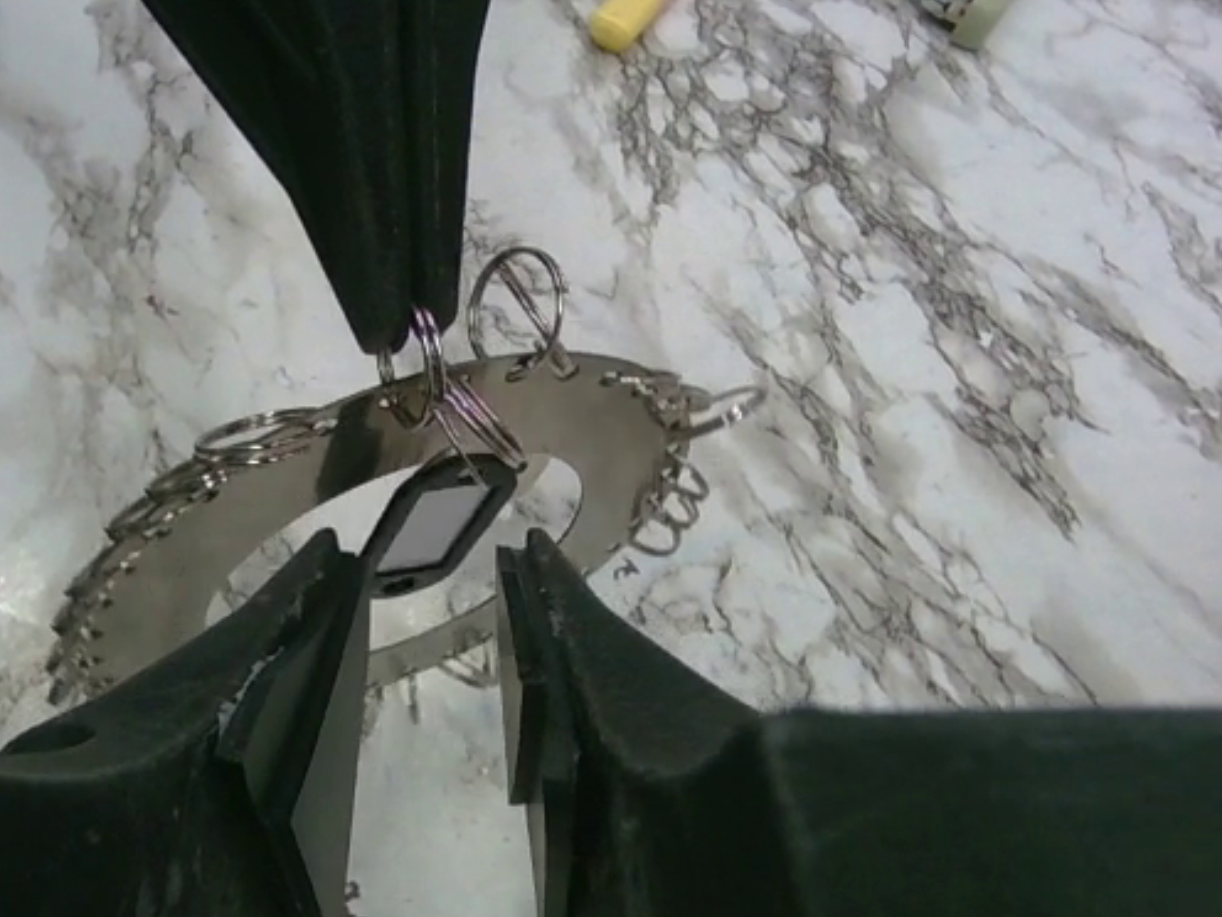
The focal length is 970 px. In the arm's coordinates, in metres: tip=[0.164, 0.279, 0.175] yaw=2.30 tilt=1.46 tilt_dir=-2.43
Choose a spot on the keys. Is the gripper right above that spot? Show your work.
Keys: pixel (114, 590)
Where the gripper would land: (389, 797)
Offset right in the picture ≈ -0.049 m
Offset up in the picture ≈ -0.005 m (measured in the arm's xy plane; from this camera angle, the point appears above the landing spot)
Picture right, in the arm's axes = (cos(yaw), sin(yaw)) = (cos(2.30), sin(2.30)) = (-0.666, 0.746)
Picture up, in the arm's axes = (-sin(yaw), cos(yaw)) = (-0.746, -0.666)
Move = offset right × picture right + offset up × picture up = -0.049 × (-0.666, 0.746) + (-0.005) × (-0.746, -0.666) = (0.036, -0.033) m
Goal = tip + move = (0.164, 0.279) + (0.036, -0.033) = (0.200, 0.246) m
Length of the move = √(0.036² + (-0.033)²) = 0.049 m
Lined up (within 0.02 m)? 0.049 ≥ 0.02, so no
